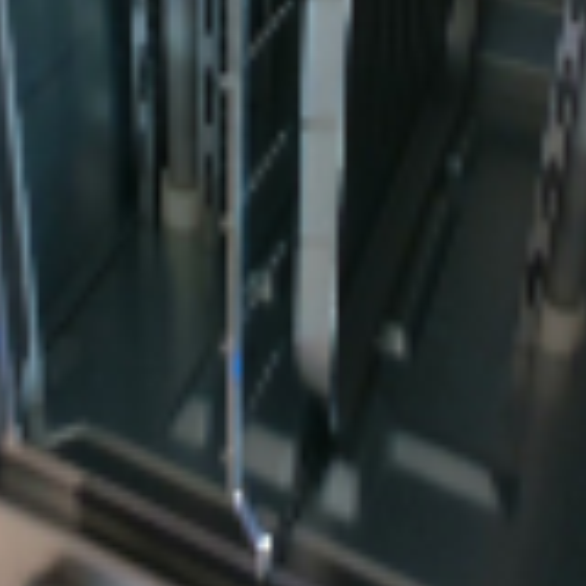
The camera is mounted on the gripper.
Give the depth of the point at 194,553 relative to the camera. (Unit: centimetres) 24.7 centimeters
How much distance separates the camera from the point at 377,340? (Unit: centimetres) 29.0 centimeters
how far apart the point at 135,106 and the point at 128,106
(Unit: centimetres) 0.3 centimeters
What is the depth value of the point at 128,150? (Unit: centimetres) 32.0 centimeters
i need the depth for the point at 128,106
(Unit: centimetres) 31.5 centimeters
Please estimate how far the point at 194,553 lies from the point at 201,340. (Unit: centimetres) 6.0 centimeters
What distance separates the point at 135,106 from the camera? (Unit: centimetres) 31.3 centimeters
Give me the depth of the point at 333,531. (Unit: centimetres) 24.7 centimeters
